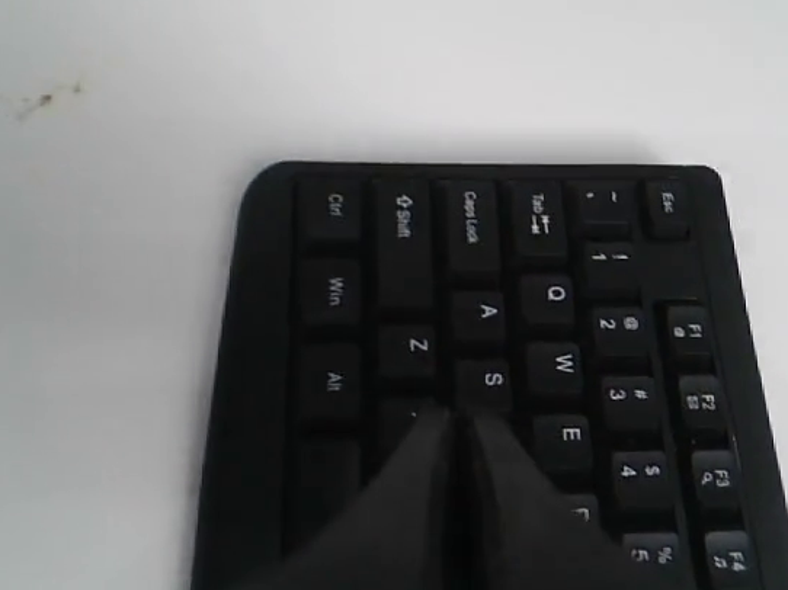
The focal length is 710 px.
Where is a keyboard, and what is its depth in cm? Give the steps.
Location: (564, 301)
Endpoints: (219, 361), (767, 420)
Size in the image = √((767 - 219)² + (420 - 361)²) = 551 px
Actual size ≈ 14.3 cm
Distance = focal length · actual size / size in the image = 710 · 14.3 / 551 = 18.4 cm
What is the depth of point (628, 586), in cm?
6.3
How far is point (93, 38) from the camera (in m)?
0.225
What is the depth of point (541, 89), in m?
0.240
